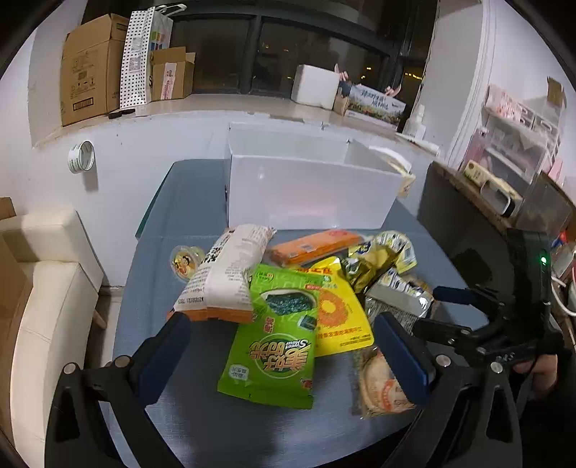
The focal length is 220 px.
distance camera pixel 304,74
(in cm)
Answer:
Somewhere near 67.3 cm.
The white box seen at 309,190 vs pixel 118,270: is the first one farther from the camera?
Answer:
no
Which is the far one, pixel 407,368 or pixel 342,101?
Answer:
Looks like pixel 342,101.
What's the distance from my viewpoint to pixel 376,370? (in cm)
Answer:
Roughly 18.5 cm.
